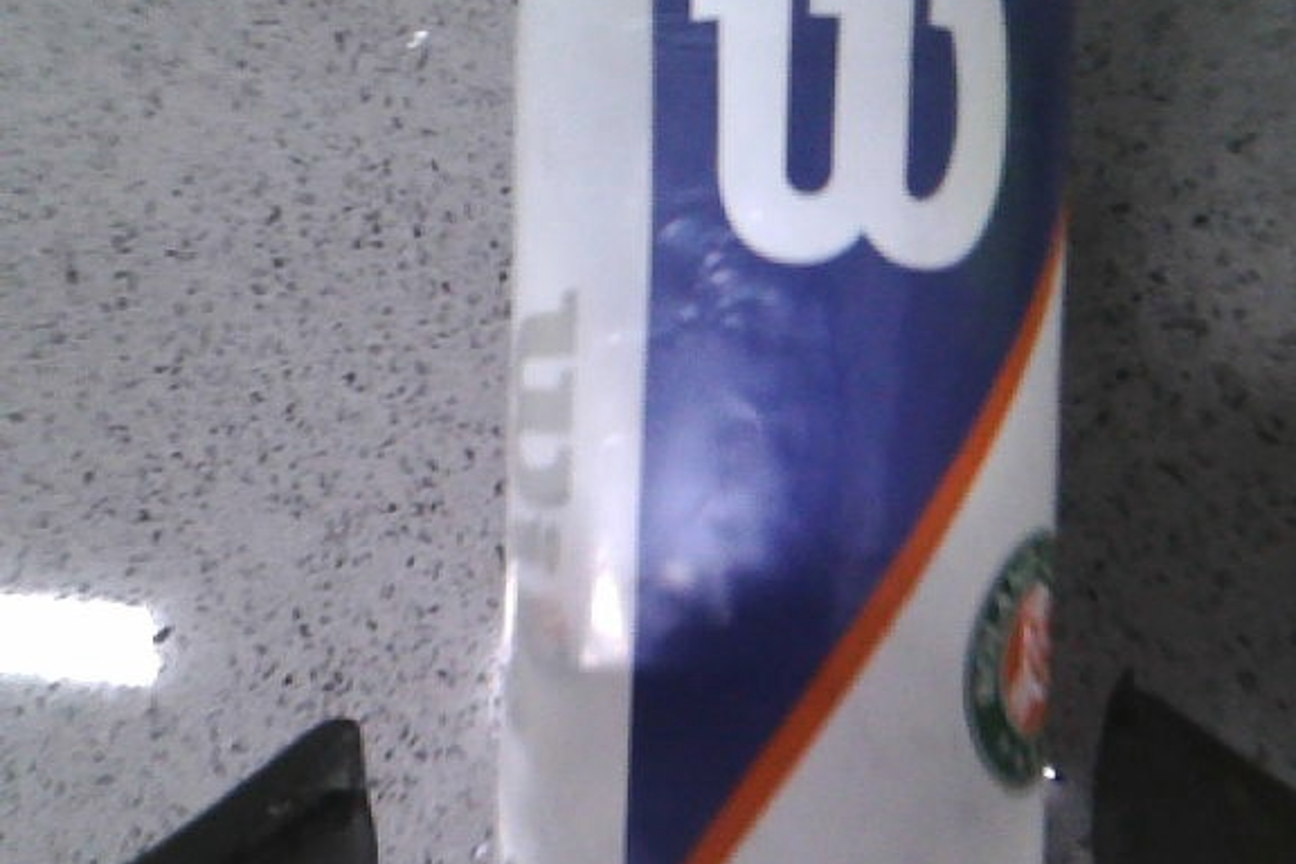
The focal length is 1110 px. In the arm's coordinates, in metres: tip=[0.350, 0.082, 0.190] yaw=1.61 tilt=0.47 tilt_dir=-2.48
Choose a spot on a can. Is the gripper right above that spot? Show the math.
Can: at (788, 511)
Going straight down, the gripper lands at: (749, 781)
Gap right in the picture ~ 0.005 m
Gap up in the picture ~ 0.029 m
Picture right, in the arm's axes = (cos(yaw), sin(yaw)) = (cos(1.61), sin(1.61)) = (-0.039, 0.999)
Picture up, in the arm's axes = (-sin(yaw), cos(yaw)) = (-0.999, -0.039)
Move = gap right * picture right + gap up * picture up = 0.005 * (-0.039, 0.999) + 0.029 * (-0.999, -0.039) = (-0.029, 0.004) m
Goal = tip + move = (0.350, 0.082) + (-0.029, 0.004) = (0.321, 0.086) m
Length of the move = sqrt((-0.029)**2 + 0.004**2) = 0.029 m
Lined up (within 0.02 m)? 0.029 >= 0.02, so no
